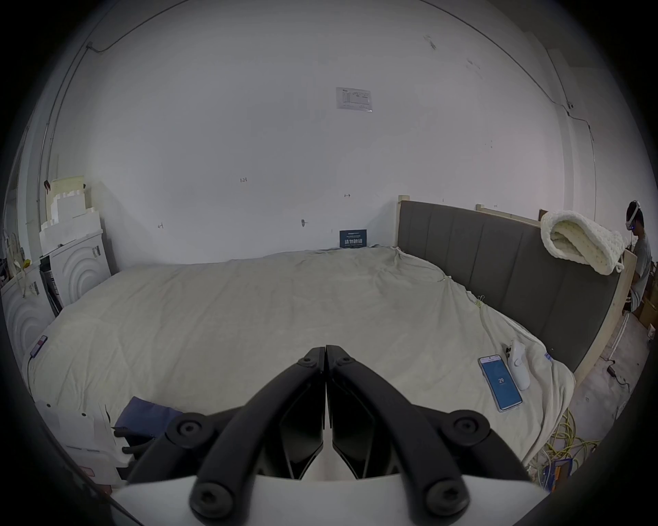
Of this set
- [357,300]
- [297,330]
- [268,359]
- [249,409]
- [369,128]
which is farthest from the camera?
[369,128]

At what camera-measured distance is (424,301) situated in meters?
0.575

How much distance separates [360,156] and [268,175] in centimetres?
55.6

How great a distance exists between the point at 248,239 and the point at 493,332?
1233 millimetres

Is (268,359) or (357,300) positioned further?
(357,300)

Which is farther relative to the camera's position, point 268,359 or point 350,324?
point 350,324

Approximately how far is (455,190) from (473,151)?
0.422m

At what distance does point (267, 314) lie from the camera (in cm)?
55.7

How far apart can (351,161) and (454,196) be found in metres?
0.850

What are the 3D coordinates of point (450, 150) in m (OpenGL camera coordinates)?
(0.900, 0.843, -1.105)

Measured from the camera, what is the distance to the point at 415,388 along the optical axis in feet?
1.028

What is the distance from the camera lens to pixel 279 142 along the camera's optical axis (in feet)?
3.143

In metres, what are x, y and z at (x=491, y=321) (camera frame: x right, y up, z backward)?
(0.461, -0.165, -0.411)

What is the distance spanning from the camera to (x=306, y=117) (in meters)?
0.926

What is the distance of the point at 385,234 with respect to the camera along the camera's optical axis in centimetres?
125.6

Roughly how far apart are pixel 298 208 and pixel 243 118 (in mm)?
663

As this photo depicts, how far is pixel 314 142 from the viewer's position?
98.9 cm

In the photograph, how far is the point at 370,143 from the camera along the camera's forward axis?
3.397 ft

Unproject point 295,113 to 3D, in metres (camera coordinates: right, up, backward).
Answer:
(-0.199, 0.875, -0.907)

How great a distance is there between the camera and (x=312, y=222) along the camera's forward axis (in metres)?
1.152

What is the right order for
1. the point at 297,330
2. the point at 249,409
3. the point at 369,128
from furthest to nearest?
the point at 369,128
the point at 297,330
the point at 249,409

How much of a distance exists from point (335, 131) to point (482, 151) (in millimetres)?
1280

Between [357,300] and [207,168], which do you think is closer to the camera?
[357,300]
